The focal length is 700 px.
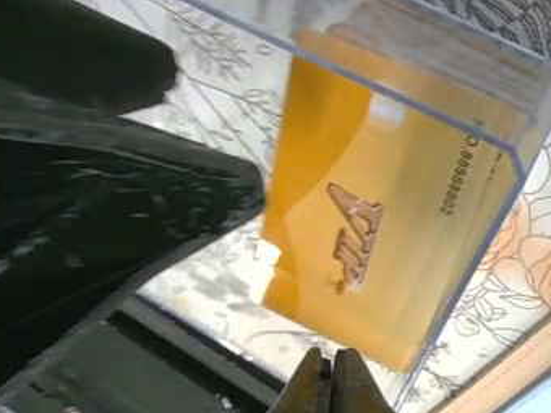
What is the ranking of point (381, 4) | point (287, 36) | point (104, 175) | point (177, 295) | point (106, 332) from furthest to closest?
point (106, 332) > point (177, 295) > point (287, 36) > point (381, 4) > point (104, 175)

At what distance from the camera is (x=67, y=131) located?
11.5 centimetres

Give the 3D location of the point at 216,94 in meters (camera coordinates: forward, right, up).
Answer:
(0.244, -0.019, 0.037)

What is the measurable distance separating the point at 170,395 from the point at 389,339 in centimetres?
17.1

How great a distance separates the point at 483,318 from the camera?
0.23m

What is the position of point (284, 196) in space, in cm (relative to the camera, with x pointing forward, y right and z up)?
(18.7, 0.3, 0.2)

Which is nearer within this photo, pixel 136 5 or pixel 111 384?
pixel 136 5

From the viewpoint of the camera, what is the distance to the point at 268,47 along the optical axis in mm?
226

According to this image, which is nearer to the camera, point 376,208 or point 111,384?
point 376,208

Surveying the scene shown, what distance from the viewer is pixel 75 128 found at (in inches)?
4.55

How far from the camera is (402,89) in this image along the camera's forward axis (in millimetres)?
148

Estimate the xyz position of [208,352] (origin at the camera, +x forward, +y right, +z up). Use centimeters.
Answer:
(31.0, -2.9, -6.5)

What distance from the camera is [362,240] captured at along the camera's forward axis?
18.0 cm

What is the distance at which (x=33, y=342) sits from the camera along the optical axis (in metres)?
0.13

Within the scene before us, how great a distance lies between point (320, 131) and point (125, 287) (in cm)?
5.9

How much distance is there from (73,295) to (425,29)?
10.8cm

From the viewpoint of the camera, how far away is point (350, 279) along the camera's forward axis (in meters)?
0.19

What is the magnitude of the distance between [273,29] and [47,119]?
122 mm

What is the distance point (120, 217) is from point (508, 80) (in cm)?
9.5

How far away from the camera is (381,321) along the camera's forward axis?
0.19 meters

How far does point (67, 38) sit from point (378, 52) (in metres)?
0.07

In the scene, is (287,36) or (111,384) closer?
(287,36)

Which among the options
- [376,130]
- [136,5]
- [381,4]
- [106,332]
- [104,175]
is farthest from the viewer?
[106,332]
